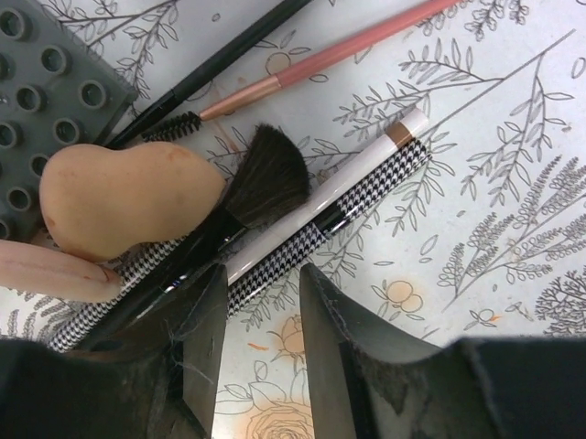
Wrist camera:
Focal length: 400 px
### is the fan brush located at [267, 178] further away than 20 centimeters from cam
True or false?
False

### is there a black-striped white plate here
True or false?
False

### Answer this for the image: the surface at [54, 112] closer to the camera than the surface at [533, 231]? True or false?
True

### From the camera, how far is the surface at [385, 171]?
About 14.2 centimeters.

